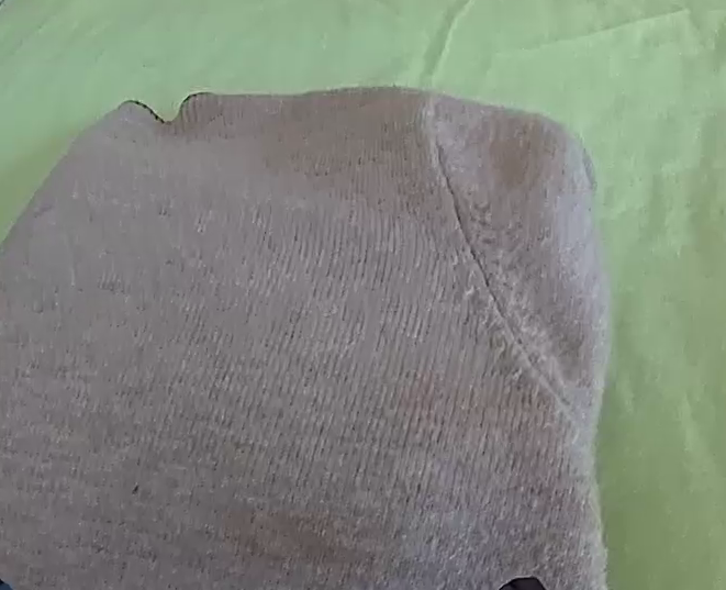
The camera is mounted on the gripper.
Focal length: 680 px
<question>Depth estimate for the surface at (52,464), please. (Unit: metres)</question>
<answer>About 0.150 metres.</answer>
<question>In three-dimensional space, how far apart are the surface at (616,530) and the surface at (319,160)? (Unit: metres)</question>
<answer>About 0.150 metres.</answer>
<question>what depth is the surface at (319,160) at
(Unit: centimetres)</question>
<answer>About 22.6 centimetres.</answer>
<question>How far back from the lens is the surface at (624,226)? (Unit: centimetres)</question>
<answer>About 25.5 centimetres.</answer>
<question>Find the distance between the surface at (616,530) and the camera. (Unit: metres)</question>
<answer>About 0.170 metres.</answer>
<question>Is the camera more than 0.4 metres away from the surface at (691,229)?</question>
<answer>No.</answer>
